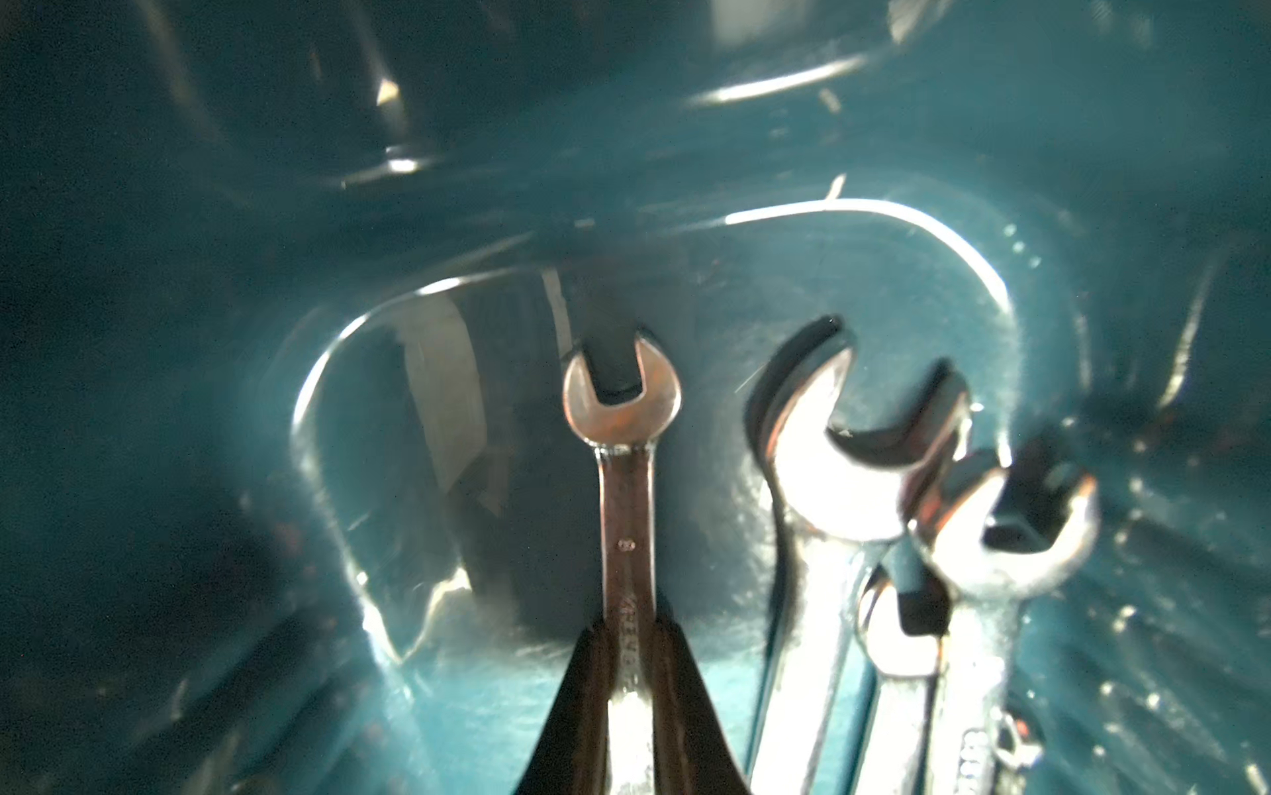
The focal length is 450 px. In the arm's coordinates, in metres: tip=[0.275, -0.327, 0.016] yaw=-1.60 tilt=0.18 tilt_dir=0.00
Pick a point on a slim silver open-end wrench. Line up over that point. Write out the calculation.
Slim silver open-end wrench: pixel (626, 536)
Spot straight below the gripper: (632, 646)
Offset right in the image: about -0.001 m
Offset up in the image: about 0.027 m
Image right, in the arm's axes = (cos(yaw), sin(yaw)) = (cos(-1.60), sin(-1.60)) = (-0.029, -1.000)
Image up, in the arm's axes = (-sin(yaw), cos(yaw)) = (1.000, -0.029)
Move = offset right * image right + offset up * image up = -0.001 * (-0.029, -1.000) + 0.027 * (1.000, -0.029) = (0.027, 0.000) m
Target = tip + move = (0.275, -0.327) + (0.027, 0.000) = (0.302, -0.327) m
Length of the move = sqrt(0.027^2 + 0.000^2) = 0.027 m
Lined up before the move (within 0.02 m)? 0.027 >= 0.02, so no
